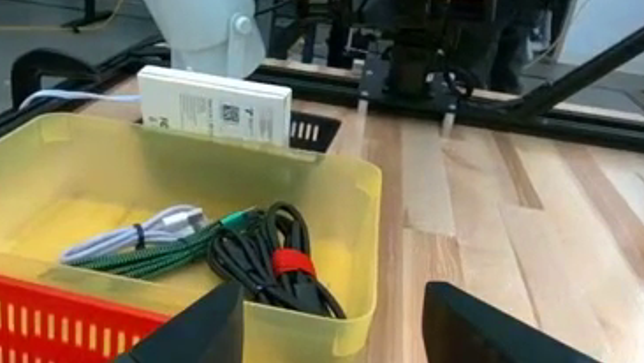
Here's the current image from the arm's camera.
### Depth to point (166, 249), please.
14.5 in

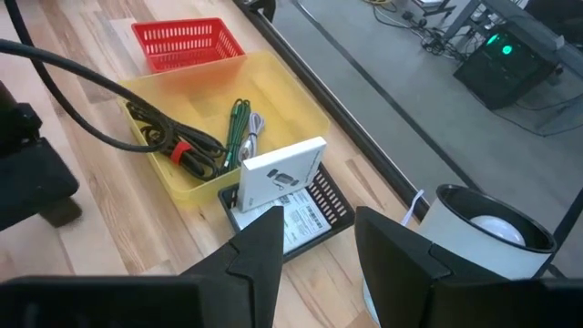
### Depth to point (383, 24), please.
108.5 in

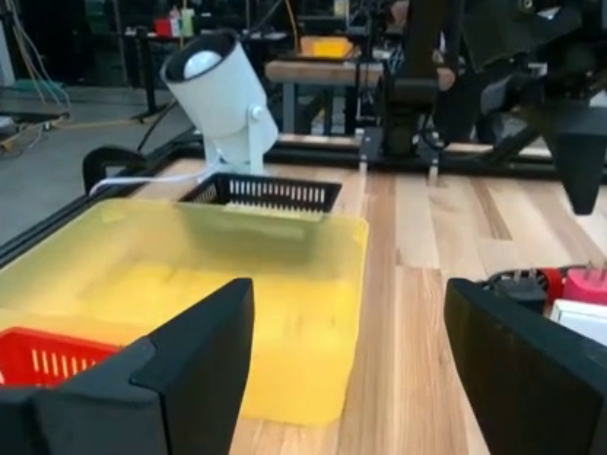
### Depth to point (41, 136), please.
178.7 in

